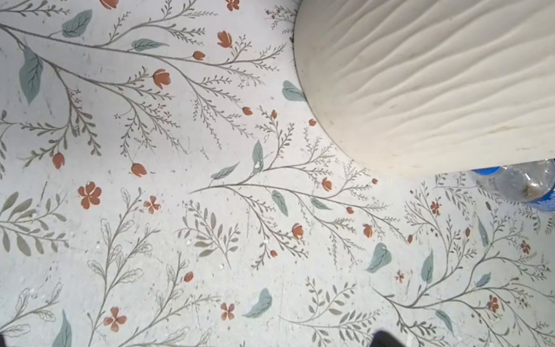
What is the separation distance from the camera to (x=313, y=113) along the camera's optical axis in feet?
1.19

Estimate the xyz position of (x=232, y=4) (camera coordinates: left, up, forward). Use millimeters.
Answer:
(43, 149, 334)

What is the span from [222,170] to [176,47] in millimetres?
105

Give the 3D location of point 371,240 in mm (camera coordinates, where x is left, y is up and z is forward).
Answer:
(-80, -56, 372)

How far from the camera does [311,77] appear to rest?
1.130 feet

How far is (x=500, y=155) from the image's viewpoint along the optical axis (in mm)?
309

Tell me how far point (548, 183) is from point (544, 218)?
0.11 m

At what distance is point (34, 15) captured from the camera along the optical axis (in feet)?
0.75

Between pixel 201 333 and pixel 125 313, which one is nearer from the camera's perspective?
pixel 125 313

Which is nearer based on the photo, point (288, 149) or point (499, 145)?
point (499, 145)

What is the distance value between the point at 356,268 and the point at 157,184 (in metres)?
0.19

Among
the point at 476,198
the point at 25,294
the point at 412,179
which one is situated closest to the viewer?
the point at 25,294

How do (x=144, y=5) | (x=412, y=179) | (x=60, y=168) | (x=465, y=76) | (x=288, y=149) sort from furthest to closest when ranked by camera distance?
(x=412, y=179) → (x=288, y=149) → (x=144, y=5) → (x=465, y=76) → (x=60, y=168)

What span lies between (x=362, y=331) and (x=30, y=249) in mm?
273

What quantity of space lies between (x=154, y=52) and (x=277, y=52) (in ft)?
0.41

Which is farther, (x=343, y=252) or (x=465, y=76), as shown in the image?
(x=343, y=252)

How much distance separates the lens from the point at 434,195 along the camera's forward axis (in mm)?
433

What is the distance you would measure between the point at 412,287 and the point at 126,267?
0.883ft

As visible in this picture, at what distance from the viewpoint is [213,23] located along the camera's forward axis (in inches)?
12.53

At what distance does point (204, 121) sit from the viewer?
11.62 inches

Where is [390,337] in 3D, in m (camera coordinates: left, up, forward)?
(-0.026, -0.037, 0.102)

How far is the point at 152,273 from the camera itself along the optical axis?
0.25 metres

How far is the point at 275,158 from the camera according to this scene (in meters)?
0.33
